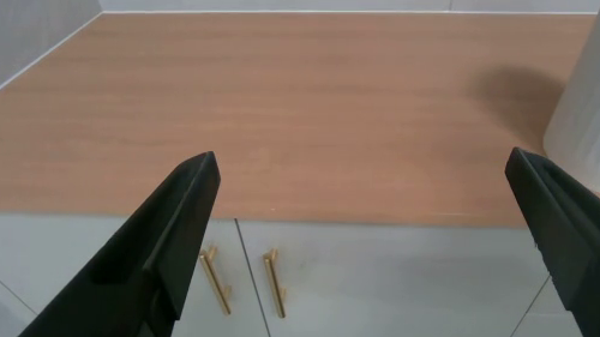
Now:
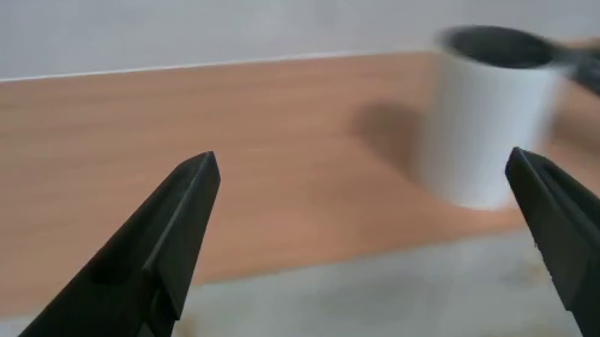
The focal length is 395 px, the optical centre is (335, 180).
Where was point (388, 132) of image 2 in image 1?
[514, 98]
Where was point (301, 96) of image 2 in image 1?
[421, 50]
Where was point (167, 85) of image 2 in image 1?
[287, 25]
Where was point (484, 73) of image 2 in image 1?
out of view
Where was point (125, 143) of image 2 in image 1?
[240, 73]
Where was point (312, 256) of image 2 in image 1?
[409, 212]
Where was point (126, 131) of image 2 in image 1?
[243, 62]
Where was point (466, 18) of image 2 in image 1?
out of view
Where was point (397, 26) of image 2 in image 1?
out of view
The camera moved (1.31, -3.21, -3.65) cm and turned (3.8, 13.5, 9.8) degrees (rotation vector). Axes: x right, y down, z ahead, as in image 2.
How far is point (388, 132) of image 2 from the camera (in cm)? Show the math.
In image 1: (514, 98)
Lens distortion: small
Corrected for the turn = (514, 98) rotated by (-3.8, -13.5, -9.8) degrees = (397, 110)
Disparity in y = 110 - 132 = -22 px
Pixels from centre = 110 - 180 = -70 px
Depth = (focal length · move down - pixels from centre · move ahead) / disparity = (395 · (-3.21) - (-70) · (-3.65)) / (-22) = (-1267.95 - 255.5) / (-22) = -1523.45 / (-22) = 69.2 cm
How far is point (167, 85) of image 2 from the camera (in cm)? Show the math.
In image 1: (287, 25)
Lens distortion: small
Corrected for the turn = (287, 25) rotated by (-3.8, -13.5, -9.8) degrees = (165, 64)
Disparity in y = 64 - 85 = -21 px
Pixels from centre = 64 - 180 = -116 px
Depth = (focal length · move down - pixels from centre · move ahead) / disparity = (395 · (-3.21) - (-116) · (-3.65)) / (-21) = (-1267.95 - 423.4) / (-21) = -1691.35 / (-21) = 80.5 cm
